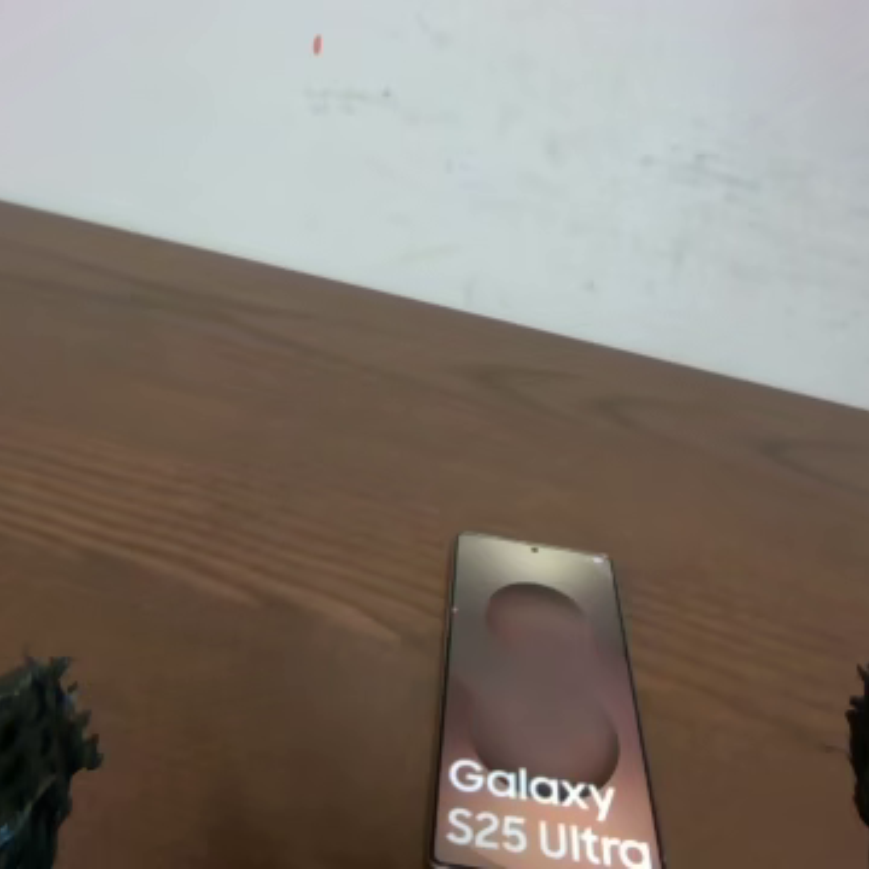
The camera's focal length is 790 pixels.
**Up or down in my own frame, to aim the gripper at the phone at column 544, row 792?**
Go down.

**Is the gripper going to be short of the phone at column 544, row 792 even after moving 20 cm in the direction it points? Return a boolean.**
False

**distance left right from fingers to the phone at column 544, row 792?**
Close to 34 mm to the right.

